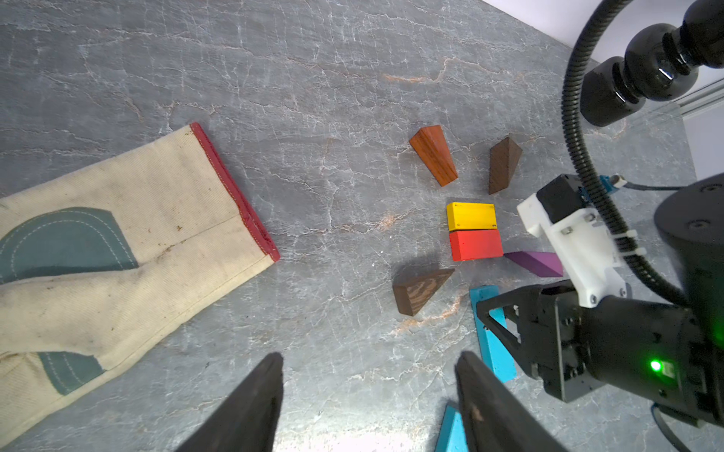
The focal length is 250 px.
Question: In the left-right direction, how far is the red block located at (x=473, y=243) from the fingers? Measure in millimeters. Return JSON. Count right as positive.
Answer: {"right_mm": 121}

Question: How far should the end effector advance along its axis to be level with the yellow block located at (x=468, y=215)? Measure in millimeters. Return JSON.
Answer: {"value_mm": 199}

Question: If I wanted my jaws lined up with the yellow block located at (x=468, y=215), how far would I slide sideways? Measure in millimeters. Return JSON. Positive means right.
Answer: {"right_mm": 118}

